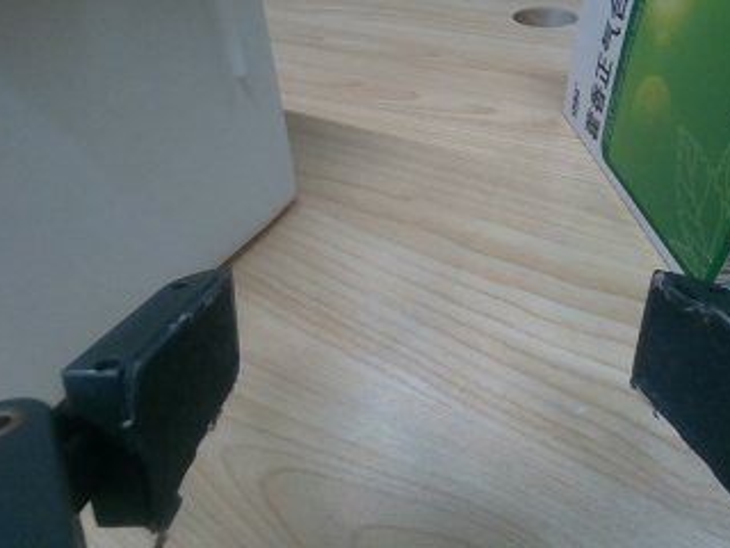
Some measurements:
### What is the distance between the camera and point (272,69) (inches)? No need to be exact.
7 in.

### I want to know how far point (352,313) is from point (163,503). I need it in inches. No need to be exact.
4 in.

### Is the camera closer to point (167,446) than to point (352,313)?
Yes.

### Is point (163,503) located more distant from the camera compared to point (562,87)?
No.

